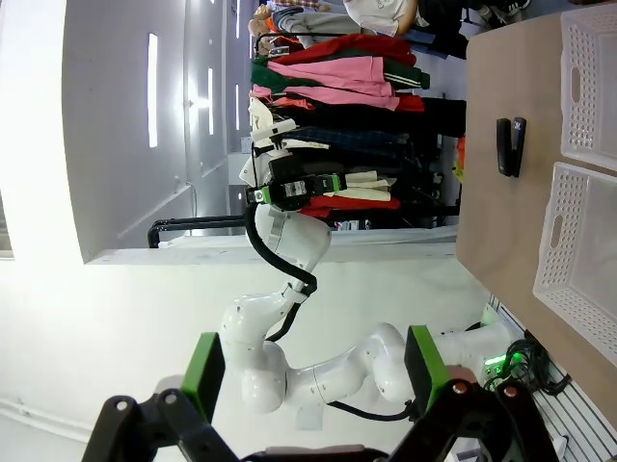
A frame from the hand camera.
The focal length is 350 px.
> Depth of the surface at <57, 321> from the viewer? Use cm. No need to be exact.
195 centimetres or so.
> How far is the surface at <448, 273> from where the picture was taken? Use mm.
Close to 2023 millimetres.
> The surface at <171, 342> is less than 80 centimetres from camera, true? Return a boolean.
false
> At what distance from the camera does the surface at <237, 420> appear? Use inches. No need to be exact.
That's 83 inches.
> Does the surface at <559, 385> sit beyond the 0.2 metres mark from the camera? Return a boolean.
true
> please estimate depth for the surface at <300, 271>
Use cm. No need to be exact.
Roughly 68 centimetres.
